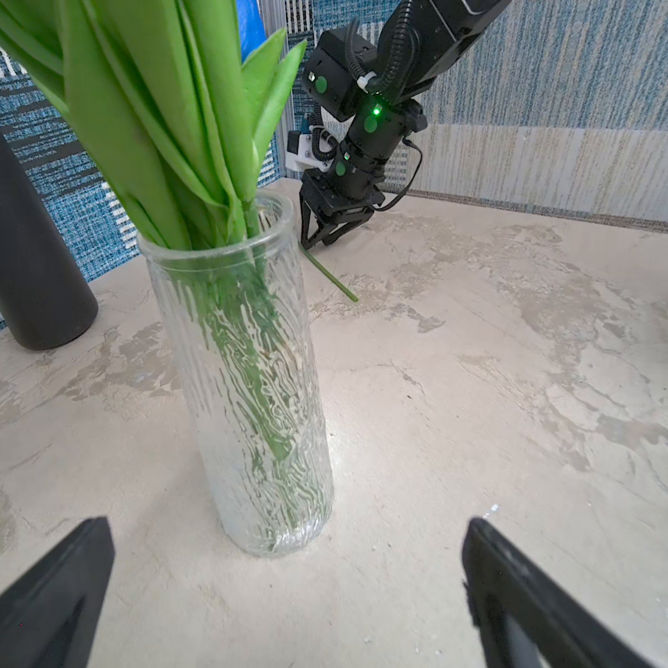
Does the end effector need a leftward or rightward shift to align with the black vase at (19, 252)? -> left
tcp to the black vase at (19, 252) along the approach axis, how far
Use centimeters. Leave out the unit. -> 31.8
